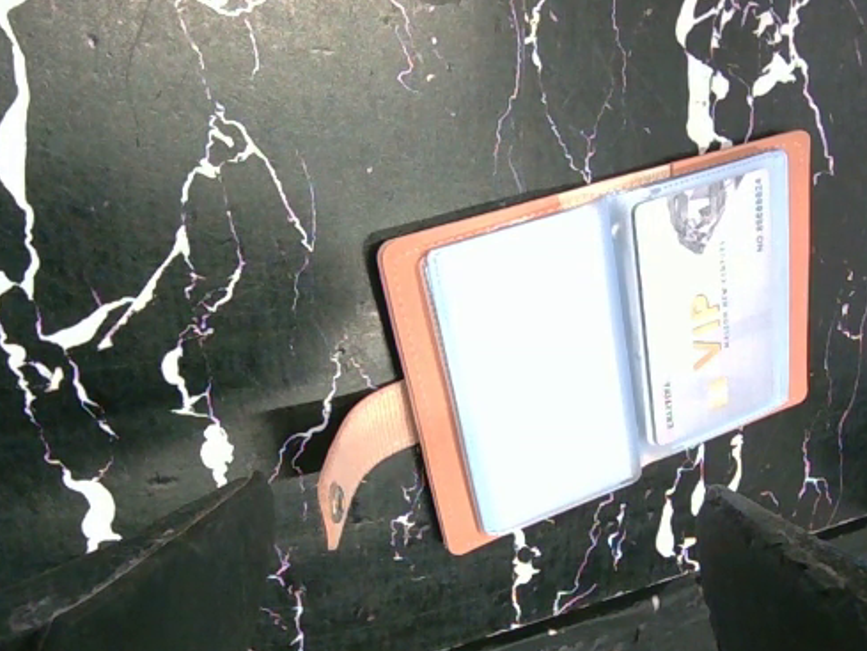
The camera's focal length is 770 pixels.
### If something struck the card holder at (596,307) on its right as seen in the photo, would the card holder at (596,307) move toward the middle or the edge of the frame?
the middle

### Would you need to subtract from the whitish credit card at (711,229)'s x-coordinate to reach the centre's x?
yes

